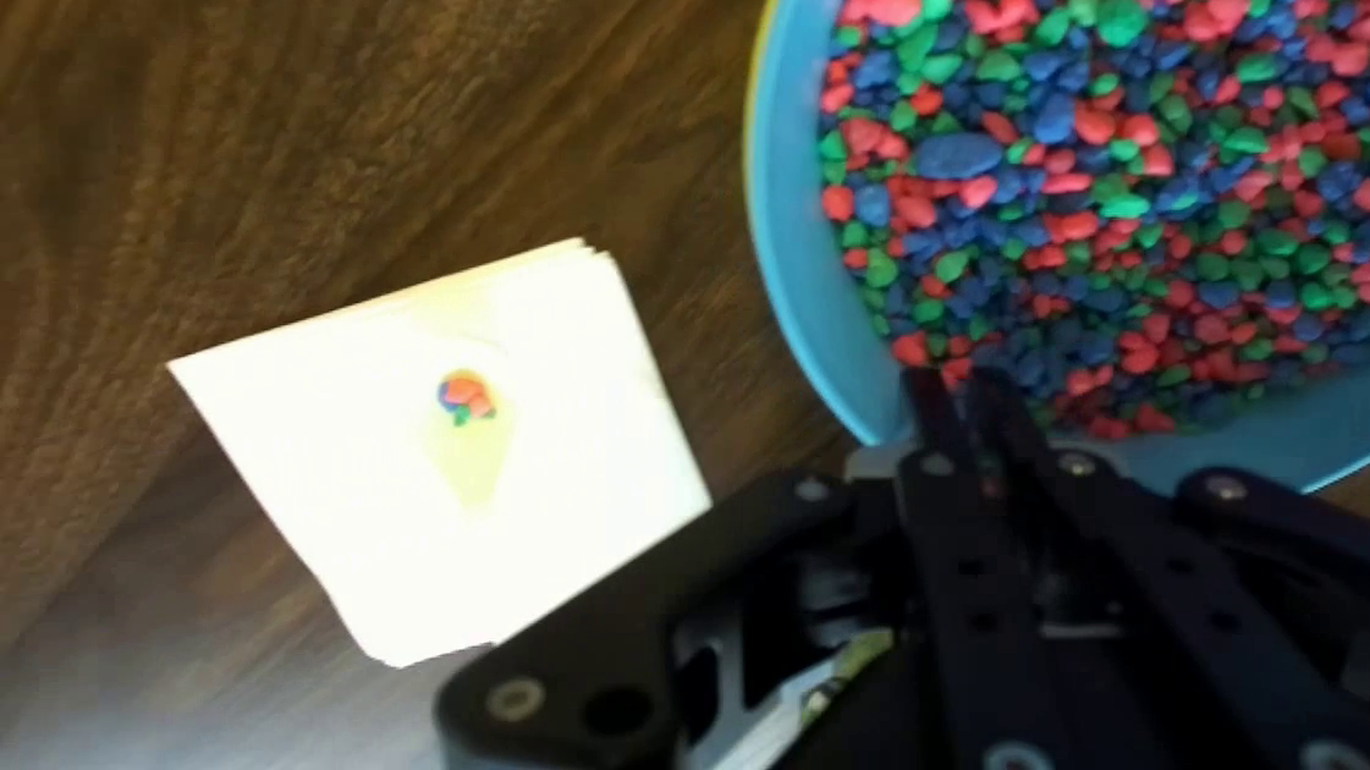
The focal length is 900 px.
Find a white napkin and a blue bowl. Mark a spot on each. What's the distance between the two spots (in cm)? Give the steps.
White napkin: at (454, 523), depth ≈ 27.9 cm
Blue bowl: at (1327, 429), depth ≈ 21.0 cm
Difference in the image plane ≈ 23.3 cm
Depth difference = 27.9 - 21.0 = 6.9 cm
Total distance = √(difference in the image plane² + depth difference²) = √(23.3² + 6.9²) = 24.3 cm
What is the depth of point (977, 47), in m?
0.19
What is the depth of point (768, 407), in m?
0.27
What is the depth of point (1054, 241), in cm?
20.2
